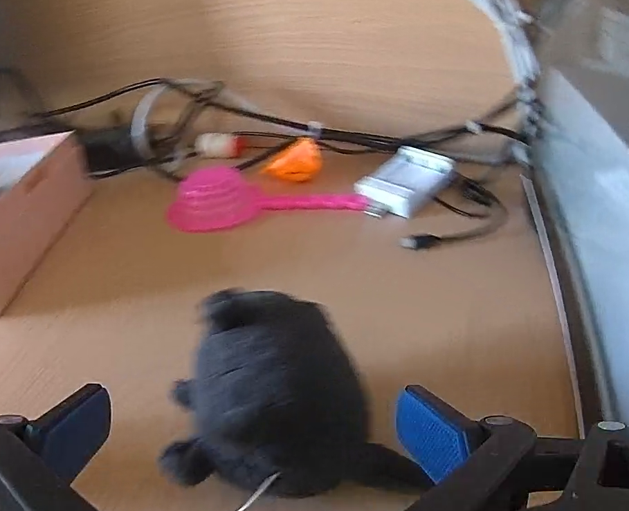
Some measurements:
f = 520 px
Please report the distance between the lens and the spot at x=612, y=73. 31.5 cm.
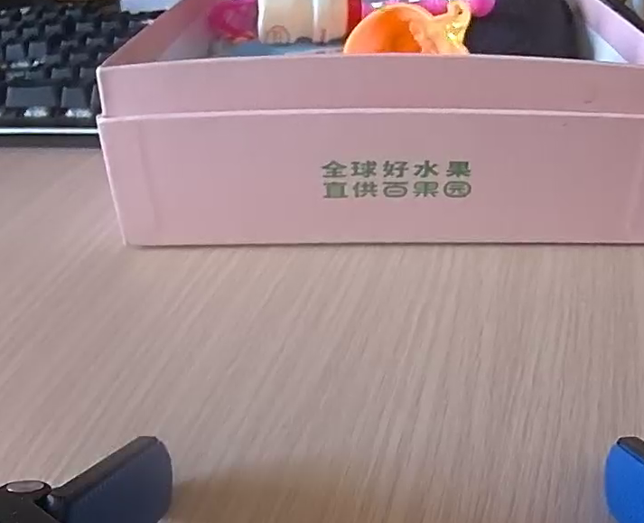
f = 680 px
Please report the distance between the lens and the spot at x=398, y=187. 22.0 cm.
